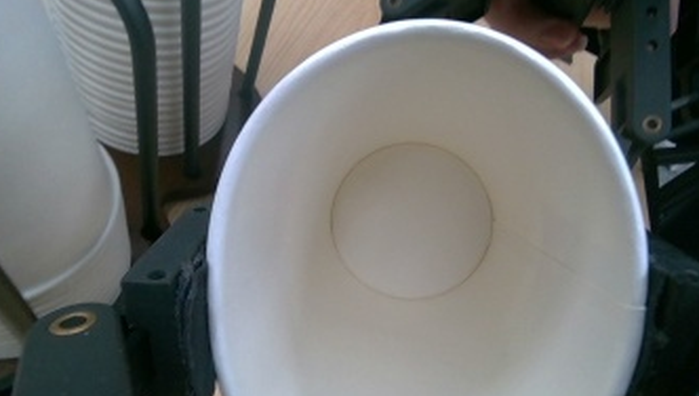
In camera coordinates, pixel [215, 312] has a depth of 0.073 meters.
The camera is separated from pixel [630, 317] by 0.070 meters.
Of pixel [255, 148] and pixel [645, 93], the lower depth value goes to pixel [255, 148].
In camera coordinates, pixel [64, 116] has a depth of 0.117 meters.
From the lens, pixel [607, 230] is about 0.075 meters away.
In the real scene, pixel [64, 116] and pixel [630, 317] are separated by 0.132 meters, point to point.
